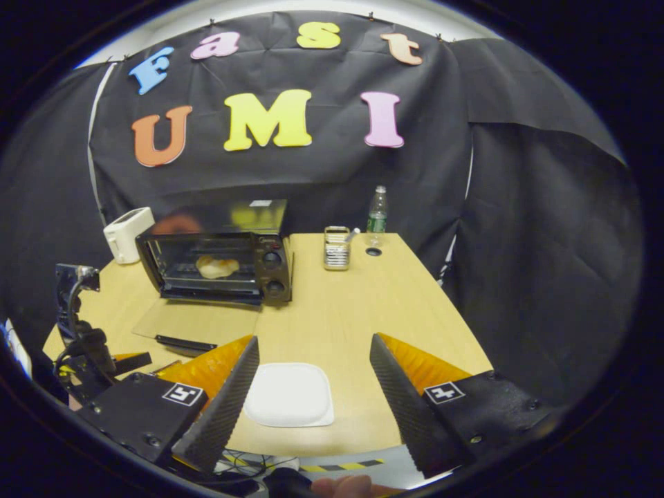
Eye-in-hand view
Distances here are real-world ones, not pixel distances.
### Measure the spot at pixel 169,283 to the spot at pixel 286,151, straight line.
About 26.6 inches.

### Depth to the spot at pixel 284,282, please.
About 17.0 inches.

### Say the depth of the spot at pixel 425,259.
About 43.7 inches.

